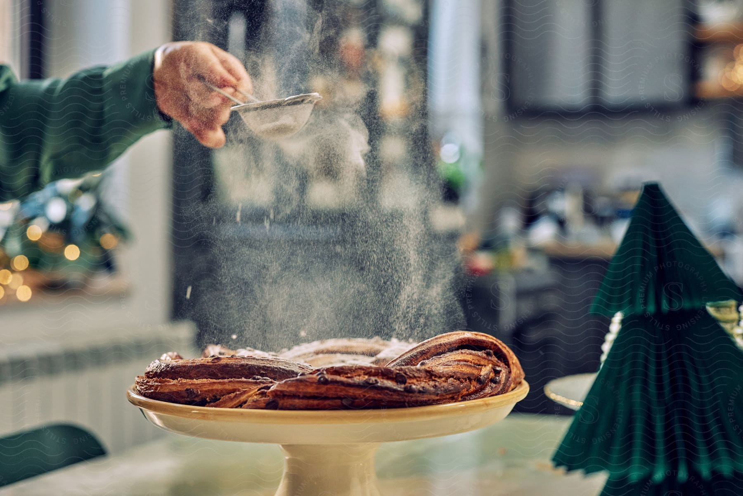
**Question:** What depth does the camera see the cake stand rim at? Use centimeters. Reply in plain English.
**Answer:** It's roughly 75.3 centimeters from the lens.

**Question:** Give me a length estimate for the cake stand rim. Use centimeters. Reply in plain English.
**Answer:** 30.0 centimeters, roughly.

